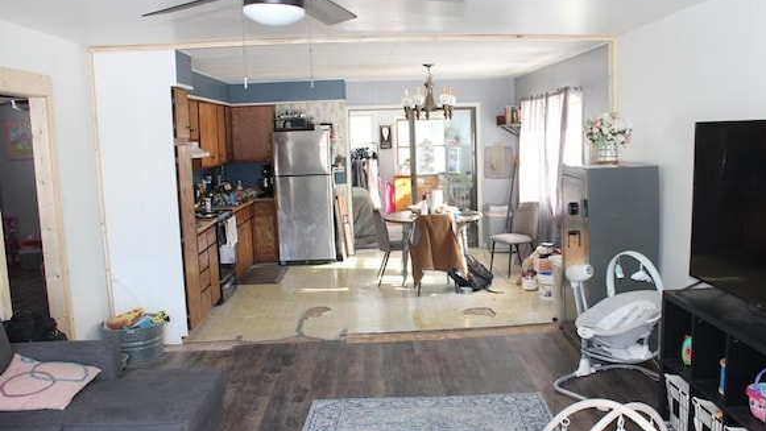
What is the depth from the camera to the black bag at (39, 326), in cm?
396.3
